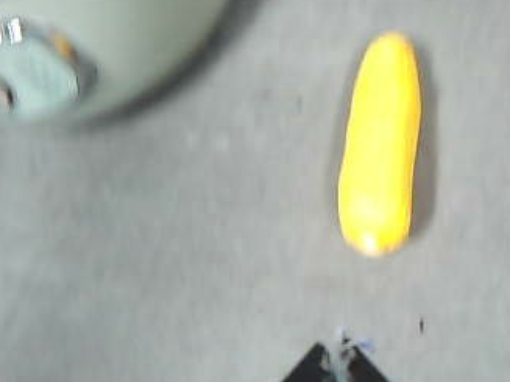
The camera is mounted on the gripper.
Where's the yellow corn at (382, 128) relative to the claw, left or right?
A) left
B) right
B

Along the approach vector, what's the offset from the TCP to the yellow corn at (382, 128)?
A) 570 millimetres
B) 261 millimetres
B

